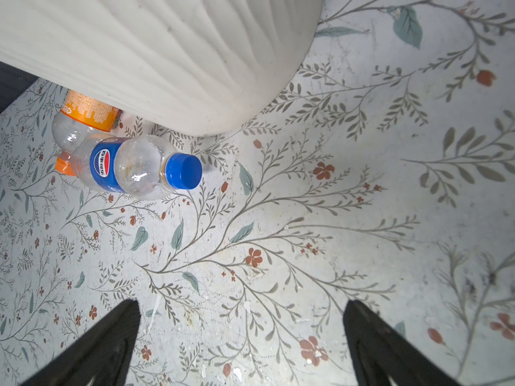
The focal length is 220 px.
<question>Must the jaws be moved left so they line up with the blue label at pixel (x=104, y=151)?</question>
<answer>Yep</answer>
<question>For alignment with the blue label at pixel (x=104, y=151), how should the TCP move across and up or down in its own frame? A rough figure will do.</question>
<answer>Left: 13 centimeters / up: 2 centimeters</answer>
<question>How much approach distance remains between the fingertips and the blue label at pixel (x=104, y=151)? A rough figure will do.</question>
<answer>~15 centimeters</answer>
